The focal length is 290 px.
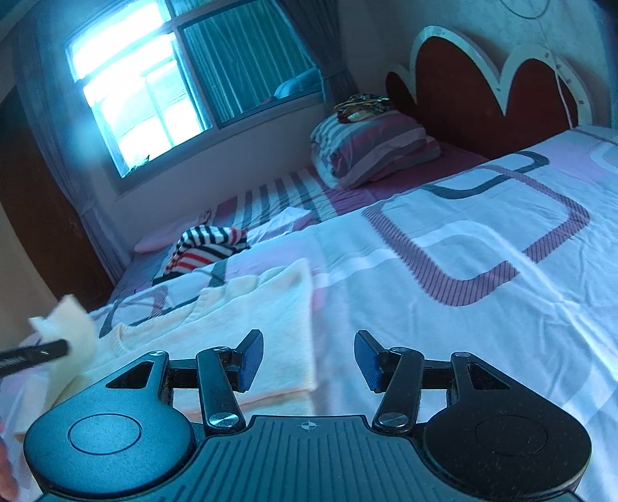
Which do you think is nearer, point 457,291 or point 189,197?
point 457,291

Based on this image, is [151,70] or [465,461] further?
[151,70]

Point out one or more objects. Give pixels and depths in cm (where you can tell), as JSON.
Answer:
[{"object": "patterned bedspread", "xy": [464, 278], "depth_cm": 22.6}, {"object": "cream knit sweater", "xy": [251, 309], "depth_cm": 28.2}, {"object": "red headboard", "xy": [483, 97], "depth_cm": 81.4}, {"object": "window", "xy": [185, 85]}, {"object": "striped pillow", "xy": [375, 151], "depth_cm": 111.2}, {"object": "white cloth", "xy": [282, 224], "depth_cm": 102.8}]

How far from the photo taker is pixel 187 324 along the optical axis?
11.84 inches

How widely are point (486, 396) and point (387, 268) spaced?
22.1 centimetres

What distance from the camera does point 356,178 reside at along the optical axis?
116.9 centimetres

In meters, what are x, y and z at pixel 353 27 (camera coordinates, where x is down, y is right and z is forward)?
(-1.529, 0.281, 1.343)

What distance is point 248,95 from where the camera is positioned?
1771 mm

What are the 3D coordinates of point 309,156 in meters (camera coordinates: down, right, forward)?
(-0.711, 0.003, 1.750)

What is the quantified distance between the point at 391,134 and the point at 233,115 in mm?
1226

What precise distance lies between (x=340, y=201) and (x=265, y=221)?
33.6 cm

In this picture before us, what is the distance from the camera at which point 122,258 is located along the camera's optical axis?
5.649ft

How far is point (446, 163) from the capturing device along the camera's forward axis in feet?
3.508

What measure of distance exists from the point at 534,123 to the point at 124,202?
89.24 inches

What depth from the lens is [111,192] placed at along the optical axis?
1.644 m

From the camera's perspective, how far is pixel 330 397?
0.588 feet

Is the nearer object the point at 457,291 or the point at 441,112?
the point at 457,291

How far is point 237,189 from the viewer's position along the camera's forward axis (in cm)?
178.3
